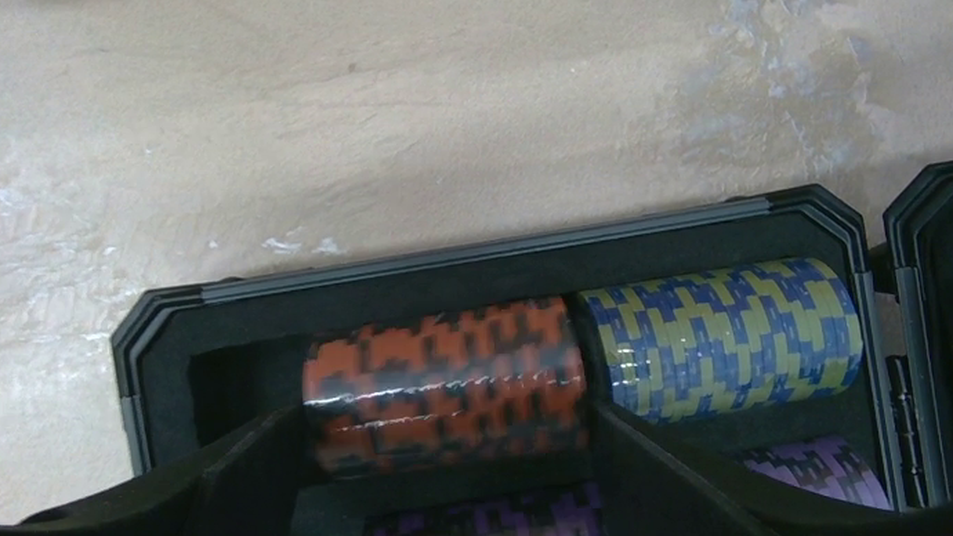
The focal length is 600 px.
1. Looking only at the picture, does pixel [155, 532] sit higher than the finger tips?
No.
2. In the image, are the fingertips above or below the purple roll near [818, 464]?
In the image, the fingertips are above the purple roll near [818, 464].
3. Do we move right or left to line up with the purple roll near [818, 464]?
Hmm, right.
